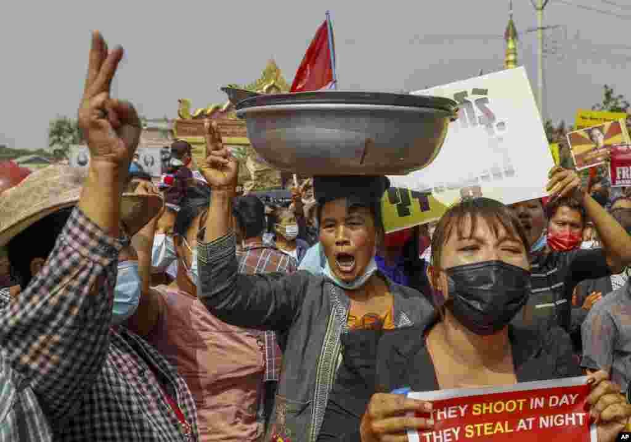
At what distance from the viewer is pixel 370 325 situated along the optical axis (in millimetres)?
2994

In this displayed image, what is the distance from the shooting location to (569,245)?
5004 mm

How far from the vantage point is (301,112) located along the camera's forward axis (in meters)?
2.60

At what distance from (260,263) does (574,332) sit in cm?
225

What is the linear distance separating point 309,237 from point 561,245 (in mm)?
4575

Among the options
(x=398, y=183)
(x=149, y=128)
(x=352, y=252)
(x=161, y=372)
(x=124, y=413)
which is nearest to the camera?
(x=124, y=413)

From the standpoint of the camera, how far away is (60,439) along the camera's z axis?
5.74ft

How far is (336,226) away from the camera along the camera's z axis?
3119 millimetres

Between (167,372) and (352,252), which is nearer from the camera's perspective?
(167,372)

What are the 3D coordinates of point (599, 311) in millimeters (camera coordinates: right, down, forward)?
(1475, 471, 3732)

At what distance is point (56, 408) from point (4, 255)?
0.43 meters

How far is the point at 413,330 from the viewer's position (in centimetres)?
232

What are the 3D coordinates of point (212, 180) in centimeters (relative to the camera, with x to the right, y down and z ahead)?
(-42, -17, 295)

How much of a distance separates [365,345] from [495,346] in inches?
17.2

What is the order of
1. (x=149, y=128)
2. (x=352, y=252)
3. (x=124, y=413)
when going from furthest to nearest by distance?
(x=149, y=128) → (x=352, y=252) → (x=124, y=413)

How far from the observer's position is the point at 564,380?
2072 mm

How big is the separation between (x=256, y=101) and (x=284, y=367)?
1.06 metres

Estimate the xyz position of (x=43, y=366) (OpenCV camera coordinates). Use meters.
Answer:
(-0.58, 0.31, 1.52)

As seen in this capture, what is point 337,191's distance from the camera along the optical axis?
122 inches

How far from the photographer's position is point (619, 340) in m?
3.62

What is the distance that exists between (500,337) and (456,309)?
0.66 ft

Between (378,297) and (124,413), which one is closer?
(124,413)
